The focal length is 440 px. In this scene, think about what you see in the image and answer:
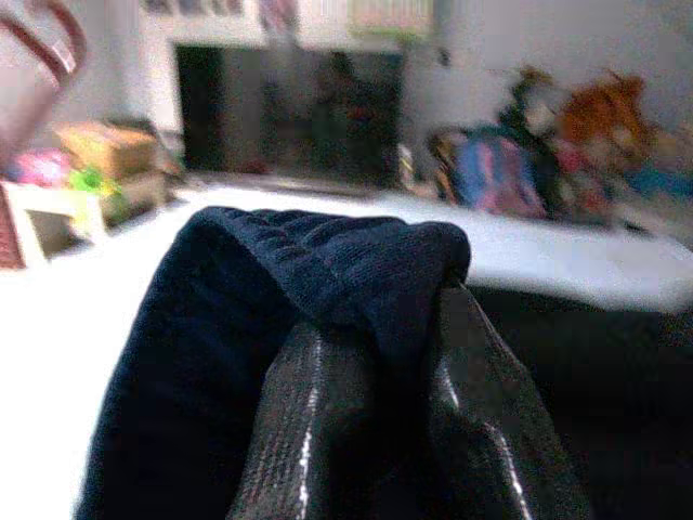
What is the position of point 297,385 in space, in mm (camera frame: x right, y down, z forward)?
(-6, 17, 58)

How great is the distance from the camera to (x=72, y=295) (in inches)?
18.04

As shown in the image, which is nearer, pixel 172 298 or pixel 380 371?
pixel 380 371

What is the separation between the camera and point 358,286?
0.062 metres

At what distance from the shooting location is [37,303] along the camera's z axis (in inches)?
17.35

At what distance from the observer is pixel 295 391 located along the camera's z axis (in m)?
0.058

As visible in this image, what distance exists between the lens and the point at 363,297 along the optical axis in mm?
62

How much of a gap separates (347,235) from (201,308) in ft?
0.156

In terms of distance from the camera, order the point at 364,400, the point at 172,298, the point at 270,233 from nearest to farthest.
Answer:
the point at 364,400, the point at 270,233, the point at 172,298

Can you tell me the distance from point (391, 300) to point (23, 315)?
0.480 m

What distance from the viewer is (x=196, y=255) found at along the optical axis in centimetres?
9.5

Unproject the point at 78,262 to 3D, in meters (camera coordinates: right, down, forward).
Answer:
(-0.325, 0.008, 0.531)

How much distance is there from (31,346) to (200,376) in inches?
14.49

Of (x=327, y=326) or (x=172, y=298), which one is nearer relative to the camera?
(x=327, y=326)

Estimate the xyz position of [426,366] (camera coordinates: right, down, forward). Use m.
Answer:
(0.011, 0.015, 0.061)

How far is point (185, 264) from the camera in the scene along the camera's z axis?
0.098 meters

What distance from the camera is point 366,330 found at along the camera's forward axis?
0.211 ft

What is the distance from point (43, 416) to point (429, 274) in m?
0.342

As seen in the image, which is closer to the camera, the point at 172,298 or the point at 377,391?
the point at 377,391

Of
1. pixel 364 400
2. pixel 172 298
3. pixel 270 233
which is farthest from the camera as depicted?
pixel 172 298

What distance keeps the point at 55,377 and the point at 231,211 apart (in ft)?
1.099

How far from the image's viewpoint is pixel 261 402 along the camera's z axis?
6.1 centimetres
